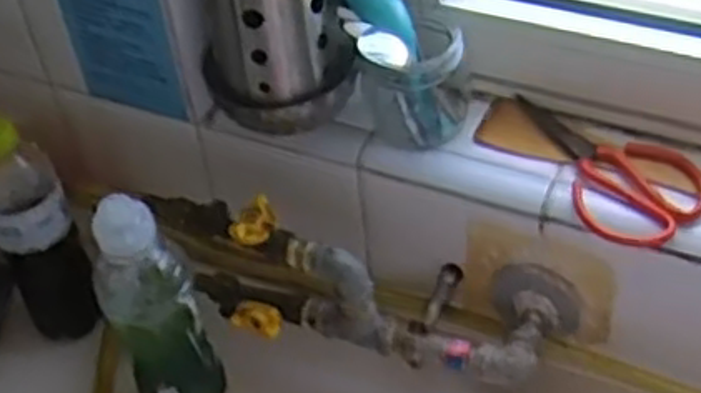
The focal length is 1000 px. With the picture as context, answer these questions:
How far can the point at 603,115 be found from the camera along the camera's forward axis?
824mm

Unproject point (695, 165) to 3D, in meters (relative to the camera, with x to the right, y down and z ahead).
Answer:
(0.252, -0.022, 0.715)

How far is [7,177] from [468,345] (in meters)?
0.383

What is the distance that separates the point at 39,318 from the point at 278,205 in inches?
9.23

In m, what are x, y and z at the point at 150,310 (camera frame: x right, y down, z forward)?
(-0.148, 0.085, 0.757)

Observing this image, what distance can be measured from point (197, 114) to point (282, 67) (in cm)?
12.9

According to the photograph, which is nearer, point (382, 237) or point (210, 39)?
point (210, 39)

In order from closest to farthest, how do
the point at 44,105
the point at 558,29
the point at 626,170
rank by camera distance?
1. the point at 626,170
2. the point at 558,29
3. the point at 44,105

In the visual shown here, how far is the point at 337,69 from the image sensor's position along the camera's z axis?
761 millimetres

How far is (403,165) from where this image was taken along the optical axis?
79.3cm

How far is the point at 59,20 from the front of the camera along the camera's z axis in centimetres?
85.5

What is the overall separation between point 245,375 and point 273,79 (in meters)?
0.290

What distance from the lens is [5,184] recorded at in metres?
0.804

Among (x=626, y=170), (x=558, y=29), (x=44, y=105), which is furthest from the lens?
(x=44, y=105)

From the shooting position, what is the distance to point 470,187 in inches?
30.25

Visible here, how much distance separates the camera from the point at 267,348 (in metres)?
0.924

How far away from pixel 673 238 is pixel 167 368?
0.396 m

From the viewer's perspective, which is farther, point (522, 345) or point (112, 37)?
point (112, 37)

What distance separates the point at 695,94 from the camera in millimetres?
795

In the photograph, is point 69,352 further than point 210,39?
Yes

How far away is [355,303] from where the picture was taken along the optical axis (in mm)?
766

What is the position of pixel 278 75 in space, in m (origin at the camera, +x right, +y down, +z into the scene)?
(-0.054, -0.091, 0.754)

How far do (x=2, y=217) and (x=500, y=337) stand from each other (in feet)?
1.326
